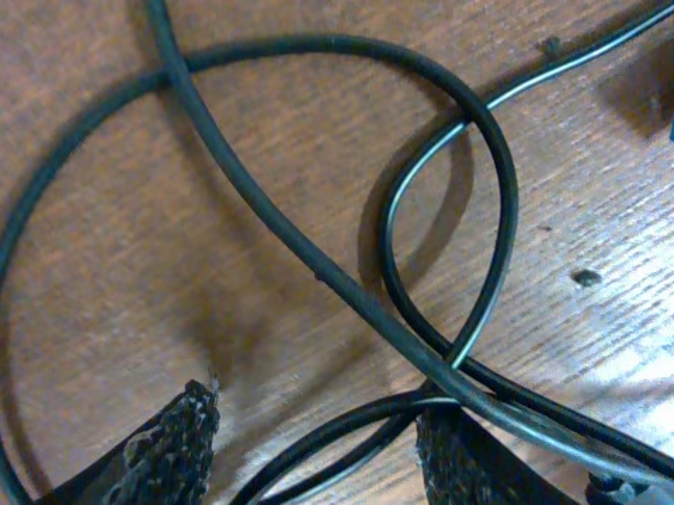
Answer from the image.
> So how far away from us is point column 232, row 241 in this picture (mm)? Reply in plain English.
It's roughly 102 mm from the lens.
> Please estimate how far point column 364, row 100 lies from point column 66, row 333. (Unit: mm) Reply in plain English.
Close to 86 mm.
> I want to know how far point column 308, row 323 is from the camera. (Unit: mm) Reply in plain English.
Estimated at 105 mm.
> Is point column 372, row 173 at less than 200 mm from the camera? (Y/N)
Y
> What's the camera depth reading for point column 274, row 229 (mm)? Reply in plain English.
Estimated at 96 mm.
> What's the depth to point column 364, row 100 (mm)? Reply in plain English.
The depth is 99 mm.
